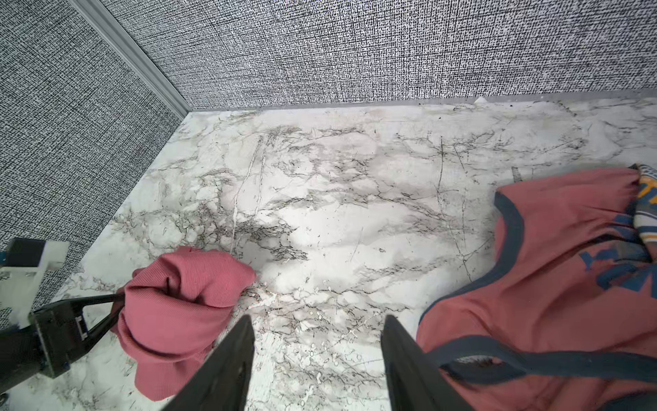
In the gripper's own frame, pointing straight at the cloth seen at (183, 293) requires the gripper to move down.
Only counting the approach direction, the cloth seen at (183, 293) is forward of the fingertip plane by 15.6 cm.
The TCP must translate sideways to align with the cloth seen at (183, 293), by 17.5 cm to the left.
